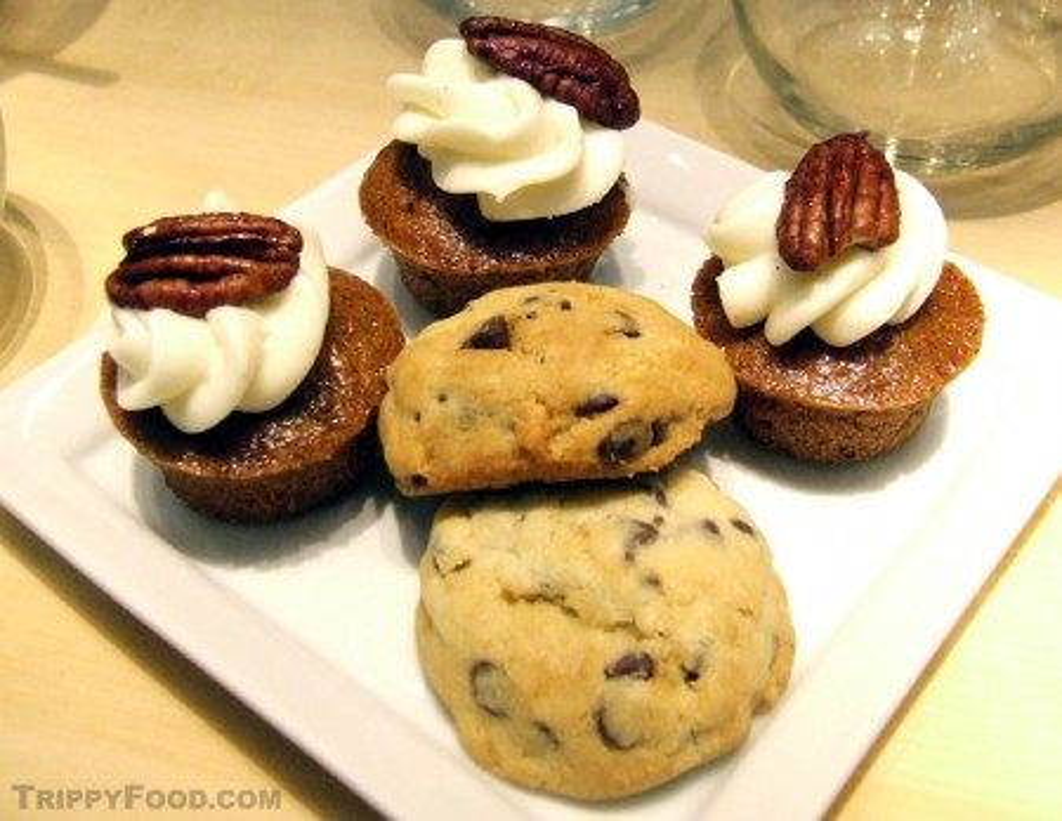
As far as I can tell, the brown cupcake seen at column 286, row 432 is 11 inches from the camera.
The actual distance between the white frosting swirl seen at column 831, row 286 and the piped frosting rosette seen at column 503, row 138 is close to 2 inches.
The real width of the mini cupcake seen at column 836, row 305 is roughly 2 inches.
The estimated width of the chocolate chip cookie seen at column 600, row 628 is 2 inches.
